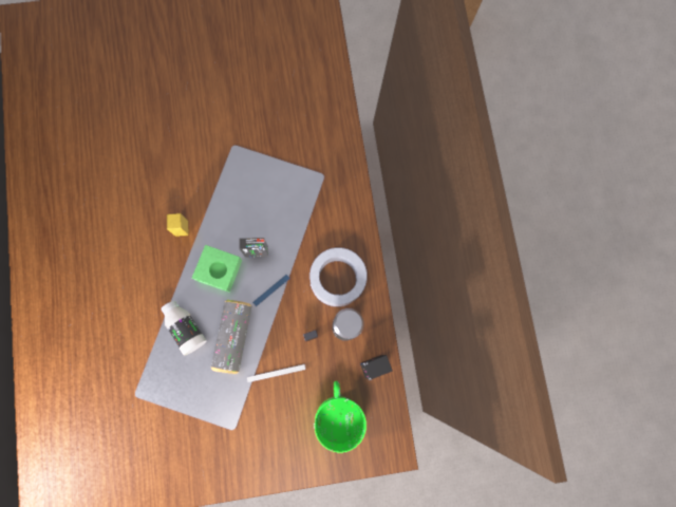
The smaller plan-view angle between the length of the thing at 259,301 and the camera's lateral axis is 41°.
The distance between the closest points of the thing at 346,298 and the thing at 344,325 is 1.6cm.
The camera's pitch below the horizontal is 79°.
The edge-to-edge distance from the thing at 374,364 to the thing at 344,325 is 4.8cm.
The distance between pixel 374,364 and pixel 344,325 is 8.9cm.
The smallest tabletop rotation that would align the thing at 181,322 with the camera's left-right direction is 56°.
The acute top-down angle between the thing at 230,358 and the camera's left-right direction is 81°.
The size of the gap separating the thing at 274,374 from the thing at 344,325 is 8.2cm.
